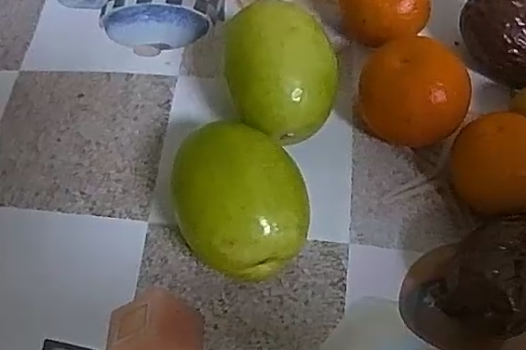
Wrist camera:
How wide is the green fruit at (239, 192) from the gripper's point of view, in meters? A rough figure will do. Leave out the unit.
0.04
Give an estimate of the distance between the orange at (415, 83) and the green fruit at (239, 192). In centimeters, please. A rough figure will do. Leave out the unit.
7
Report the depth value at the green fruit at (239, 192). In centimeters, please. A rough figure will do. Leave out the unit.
15
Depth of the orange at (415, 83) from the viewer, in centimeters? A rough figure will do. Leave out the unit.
17
